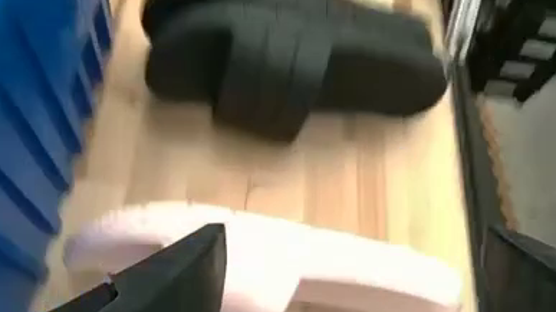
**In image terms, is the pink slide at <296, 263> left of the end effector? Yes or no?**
yes

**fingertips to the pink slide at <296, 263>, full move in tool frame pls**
left by 2.0 centimeters, down by 8.2 centimeters and forward by 12.1 centimeters

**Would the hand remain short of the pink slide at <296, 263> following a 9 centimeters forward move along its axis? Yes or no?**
yes

